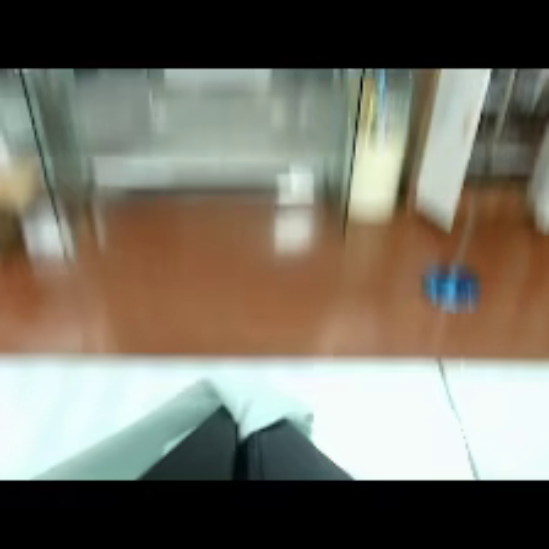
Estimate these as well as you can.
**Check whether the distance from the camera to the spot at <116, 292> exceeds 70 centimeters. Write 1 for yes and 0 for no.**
1

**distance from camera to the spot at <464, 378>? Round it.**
92 centimeters.

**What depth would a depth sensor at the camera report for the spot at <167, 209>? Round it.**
131 centimeters.

